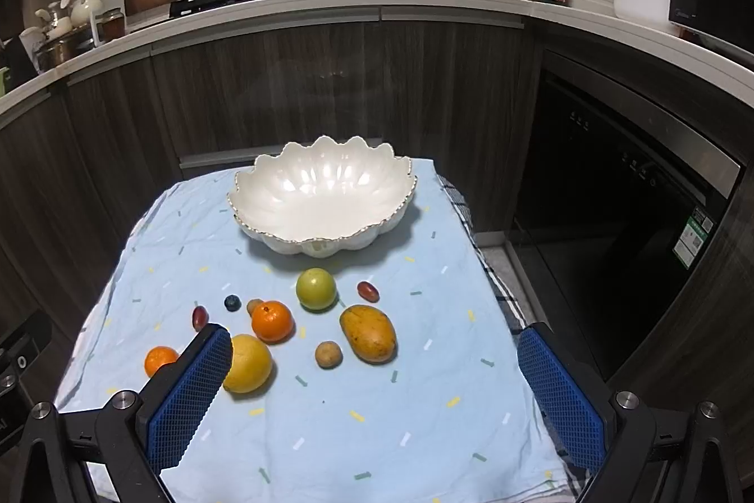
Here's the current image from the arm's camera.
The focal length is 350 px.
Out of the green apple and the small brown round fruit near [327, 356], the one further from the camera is the green apple.
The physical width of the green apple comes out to 47 millimetres.
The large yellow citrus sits 298 millimetres from the camera.
